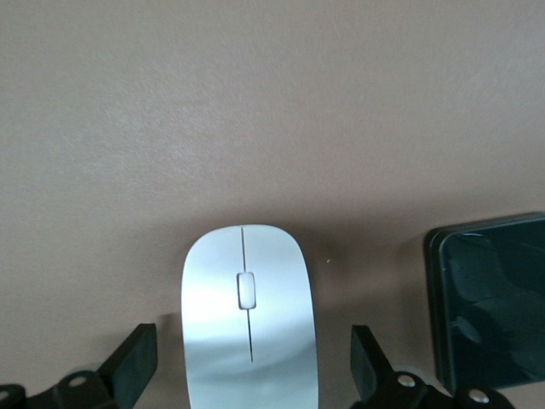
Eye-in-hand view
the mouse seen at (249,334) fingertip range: 2.1 centimeters
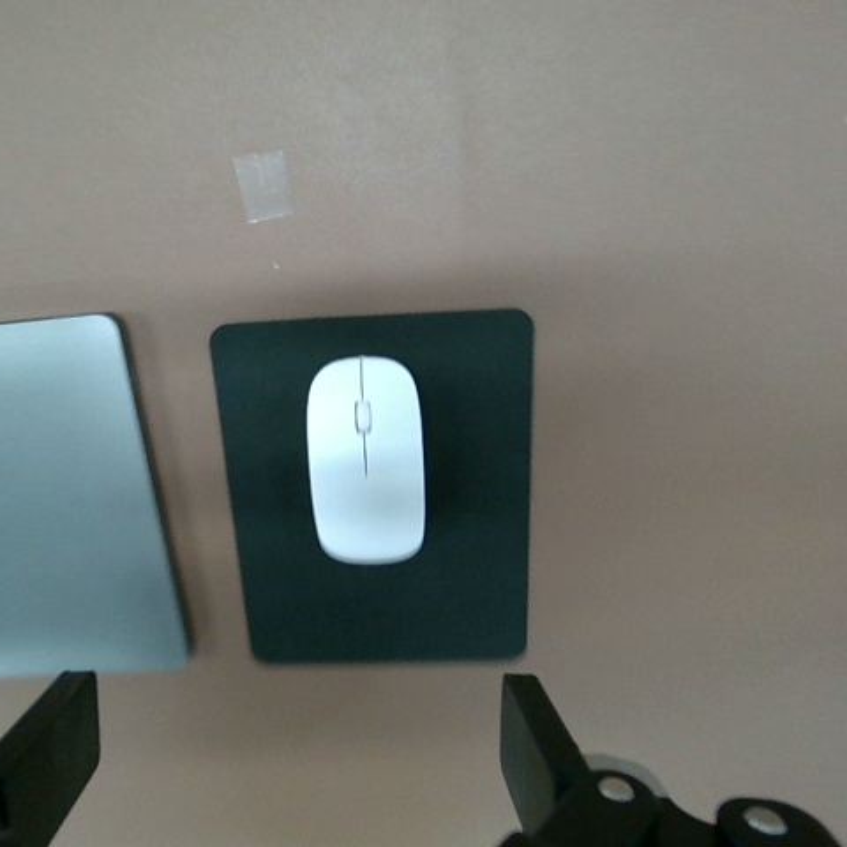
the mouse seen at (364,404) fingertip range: 20.0 centimeters
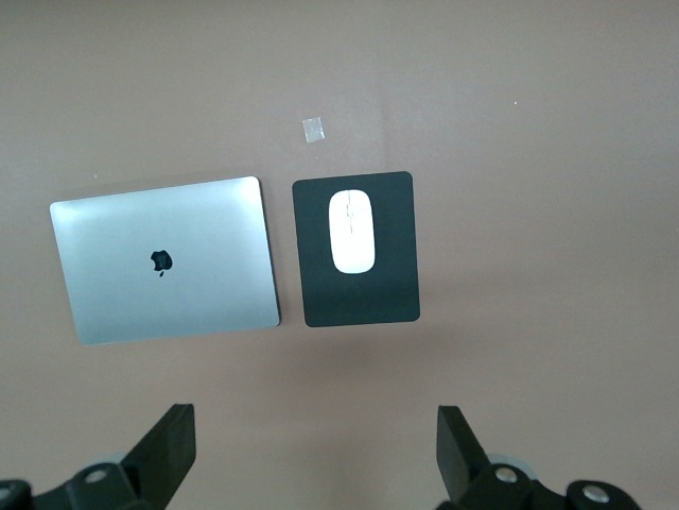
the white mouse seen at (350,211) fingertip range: 41.7 centimeters
